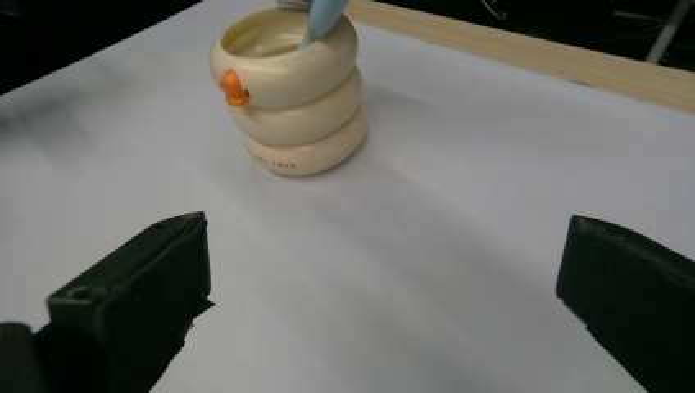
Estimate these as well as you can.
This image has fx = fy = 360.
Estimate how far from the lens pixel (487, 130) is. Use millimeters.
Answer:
290 millimeters
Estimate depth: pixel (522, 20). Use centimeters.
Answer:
157.0 centimeters
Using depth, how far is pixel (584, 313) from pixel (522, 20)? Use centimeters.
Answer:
184.5 centimeters
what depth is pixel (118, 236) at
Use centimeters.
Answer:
27.3 centimeters
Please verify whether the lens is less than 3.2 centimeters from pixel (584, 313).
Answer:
Nope
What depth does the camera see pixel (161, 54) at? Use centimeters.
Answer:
46.7 centimeters
